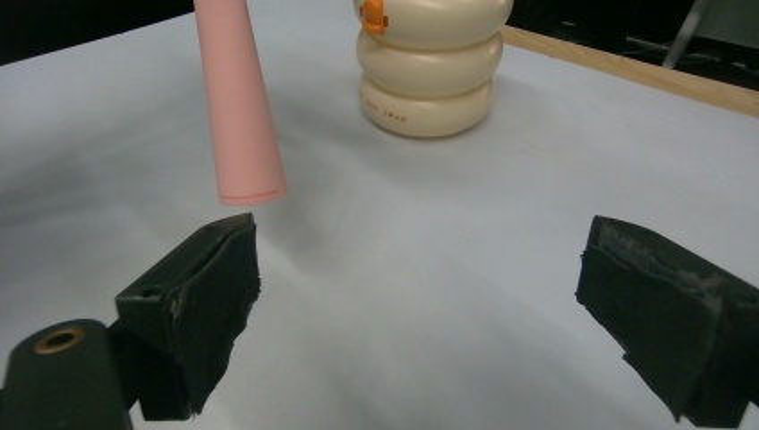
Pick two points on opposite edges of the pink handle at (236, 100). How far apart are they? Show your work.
Real size: about 2.3 cm
Edges: (208, 104), (265, 97)
Size in the image = sqrt((265 - 208)^2 + (104 - 97)^2) = 57 px
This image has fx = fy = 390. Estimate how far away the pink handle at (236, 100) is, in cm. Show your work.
Distance from the camera = focal length * real size / size in the image = 390 * 2.3 / 57 = 15.7 cm
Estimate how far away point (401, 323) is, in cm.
18.4
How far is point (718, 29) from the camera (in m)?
1.26
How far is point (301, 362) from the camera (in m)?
0.17
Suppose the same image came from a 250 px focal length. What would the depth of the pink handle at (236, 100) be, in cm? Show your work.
Distance from the camera = focal length * real size / size in the image = 250 * 2.3 / 57 = 10.1 cm
